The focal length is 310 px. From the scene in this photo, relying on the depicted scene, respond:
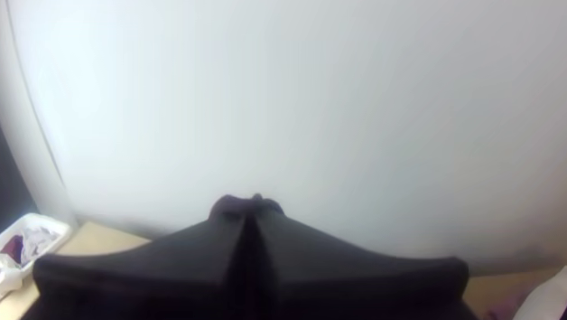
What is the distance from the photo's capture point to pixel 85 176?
36.10 inches

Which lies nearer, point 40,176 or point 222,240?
point 222,240

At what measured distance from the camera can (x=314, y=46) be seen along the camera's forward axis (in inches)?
19.36

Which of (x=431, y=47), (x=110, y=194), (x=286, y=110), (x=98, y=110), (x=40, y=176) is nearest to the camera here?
(x=431, y=47)

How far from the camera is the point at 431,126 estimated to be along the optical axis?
1.611 feet

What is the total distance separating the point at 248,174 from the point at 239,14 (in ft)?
1.078

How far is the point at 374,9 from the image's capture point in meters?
0.432

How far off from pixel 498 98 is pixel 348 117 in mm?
277

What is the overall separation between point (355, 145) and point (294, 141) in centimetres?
11.5

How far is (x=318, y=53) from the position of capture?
49.6cm

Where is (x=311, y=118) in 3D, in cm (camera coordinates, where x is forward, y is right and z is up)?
(55.5, 5.2, 7.3)

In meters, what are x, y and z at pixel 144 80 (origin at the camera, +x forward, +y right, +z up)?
(0.641, -0.317, 0.178)

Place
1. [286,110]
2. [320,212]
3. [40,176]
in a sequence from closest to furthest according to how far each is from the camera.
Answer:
[286,110] < [320,212] < [40,176]

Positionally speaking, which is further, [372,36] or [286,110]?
[286,110]

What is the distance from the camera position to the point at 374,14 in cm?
43.5

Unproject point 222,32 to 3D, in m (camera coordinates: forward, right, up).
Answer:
(0.529, -0.110, 0.235)

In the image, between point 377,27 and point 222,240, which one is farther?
point 377,27

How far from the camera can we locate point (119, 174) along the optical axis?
830 mm

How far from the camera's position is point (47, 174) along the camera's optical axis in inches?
41.61

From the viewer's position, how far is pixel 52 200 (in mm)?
1140

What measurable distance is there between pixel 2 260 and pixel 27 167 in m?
0.715

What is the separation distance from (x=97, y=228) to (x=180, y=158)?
371 millimetres

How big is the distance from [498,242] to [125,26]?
96.7cm
